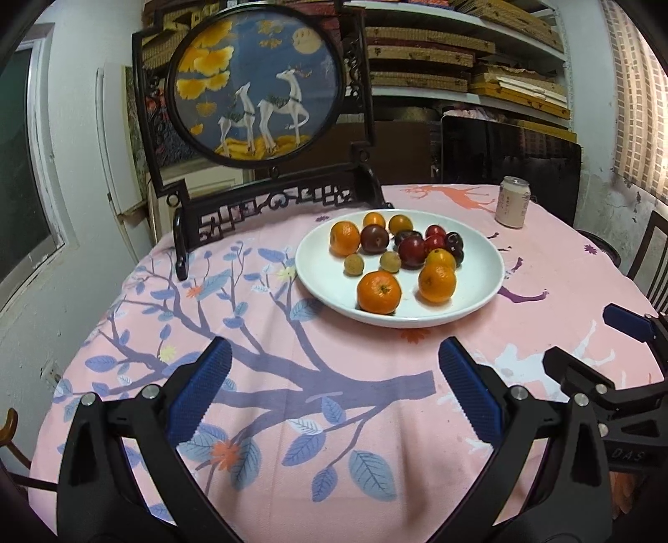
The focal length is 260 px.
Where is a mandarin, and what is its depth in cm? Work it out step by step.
Position in the image: (379, 291)
Edge pixels: (357, 292), (401, 292)
Size in the image = 401 - 357 = 44 px
True size: about 3.8 cm
Distance = focal length * true size / size in the image = 260 * 3.8 / 44 = 22.5 cm
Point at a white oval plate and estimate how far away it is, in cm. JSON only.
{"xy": [481, 272], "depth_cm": 28.3}
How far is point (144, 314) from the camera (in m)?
0.279
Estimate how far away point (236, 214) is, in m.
0.421
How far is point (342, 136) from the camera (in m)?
1.061
